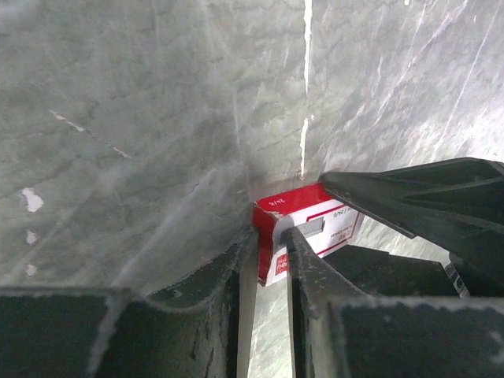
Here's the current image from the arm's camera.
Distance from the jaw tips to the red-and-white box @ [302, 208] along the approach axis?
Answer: 0.8 cm
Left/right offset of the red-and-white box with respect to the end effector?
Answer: 1.3 cm right
